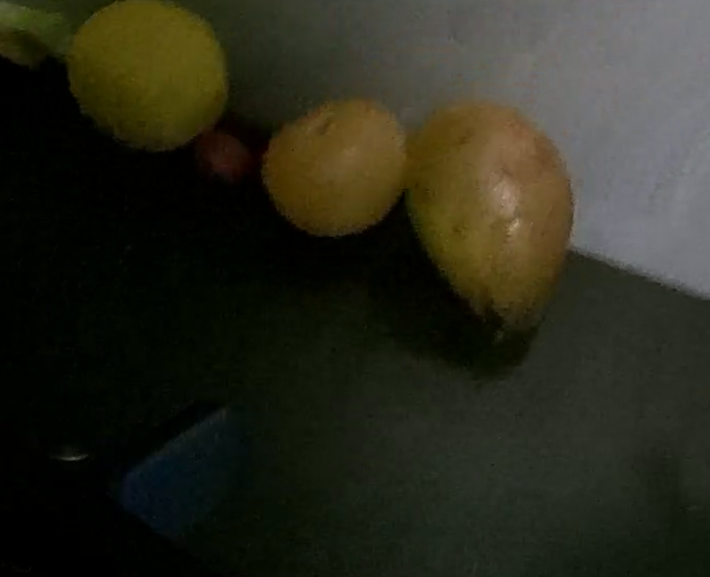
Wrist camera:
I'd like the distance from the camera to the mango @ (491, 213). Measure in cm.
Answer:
21.3 centimeters, roughly.
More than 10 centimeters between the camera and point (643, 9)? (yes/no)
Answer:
Yes.
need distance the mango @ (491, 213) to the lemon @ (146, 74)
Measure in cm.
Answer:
approx 11.4 centimeters
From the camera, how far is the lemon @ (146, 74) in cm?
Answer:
The camera is 23.1 centimeters from the lemon @ (146, 74).
